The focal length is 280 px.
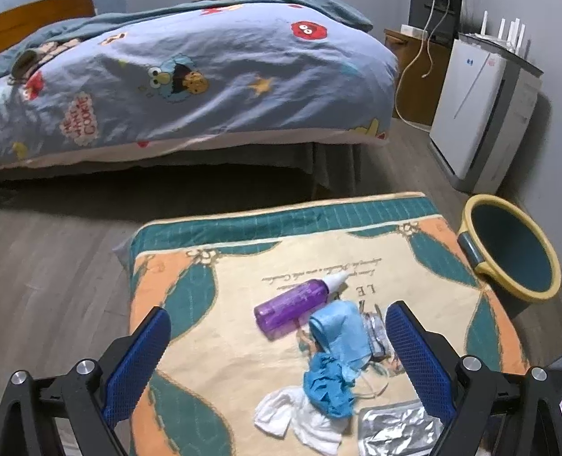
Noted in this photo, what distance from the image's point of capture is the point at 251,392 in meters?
0.25

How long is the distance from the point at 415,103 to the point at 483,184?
65.9 centimetres

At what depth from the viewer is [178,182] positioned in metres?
0.86

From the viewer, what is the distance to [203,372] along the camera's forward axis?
26.0 centimetres

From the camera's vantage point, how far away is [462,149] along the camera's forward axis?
34.26 inches

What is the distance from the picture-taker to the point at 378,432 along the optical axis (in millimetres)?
209

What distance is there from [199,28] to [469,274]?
2.428 ft

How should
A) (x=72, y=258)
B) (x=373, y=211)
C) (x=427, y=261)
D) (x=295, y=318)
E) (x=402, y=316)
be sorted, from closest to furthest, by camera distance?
(x=402, y=316)
(x=295, y=318)
(x=427, y=261)
(x=373, y=211)
(x=72, y=258)

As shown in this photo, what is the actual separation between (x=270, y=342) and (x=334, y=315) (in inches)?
3.06

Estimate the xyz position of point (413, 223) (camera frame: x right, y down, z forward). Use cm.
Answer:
(22.8, -0.7, 43.5)

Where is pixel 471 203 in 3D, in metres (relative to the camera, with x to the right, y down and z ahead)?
(0.365, -0.048, 0.436)

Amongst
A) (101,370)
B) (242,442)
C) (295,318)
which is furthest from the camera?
(295,318)

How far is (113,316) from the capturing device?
524 mm

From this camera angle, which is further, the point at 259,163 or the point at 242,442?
the point at 259,163

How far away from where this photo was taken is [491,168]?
0.83 m

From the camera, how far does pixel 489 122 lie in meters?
0.71

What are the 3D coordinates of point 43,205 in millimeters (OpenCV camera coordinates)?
(-917, -92, 768)

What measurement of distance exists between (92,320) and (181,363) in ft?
1.36

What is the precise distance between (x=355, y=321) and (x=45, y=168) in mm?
1093

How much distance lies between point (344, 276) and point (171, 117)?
0.52 m

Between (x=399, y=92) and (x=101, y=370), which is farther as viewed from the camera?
(x=399, y=92)

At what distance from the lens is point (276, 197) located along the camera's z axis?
0.83 m
